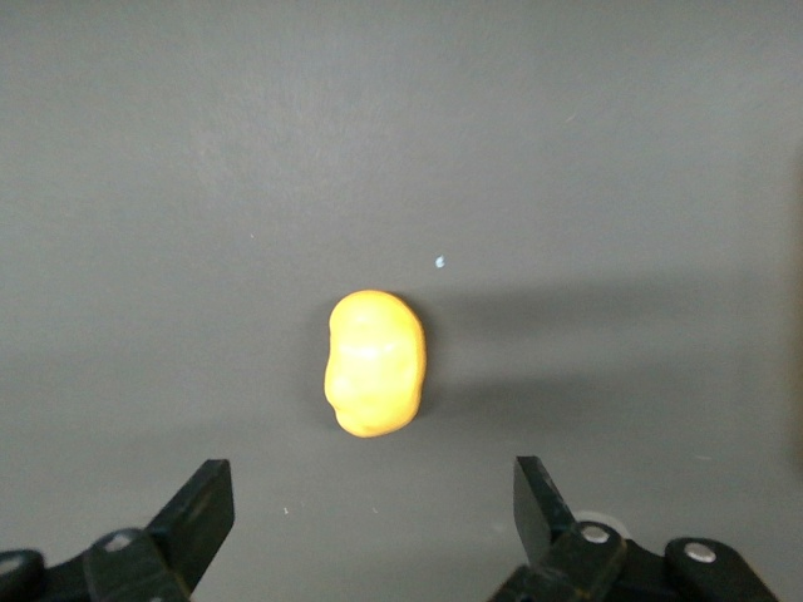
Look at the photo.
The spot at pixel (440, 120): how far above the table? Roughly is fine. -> Approx. 0 in.
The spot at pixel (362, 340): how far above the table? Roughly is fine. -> Approx. 2 in.
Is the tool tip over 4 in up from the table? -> Yep.
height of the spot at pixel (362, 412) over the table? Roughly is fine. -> Approx. 2 in.
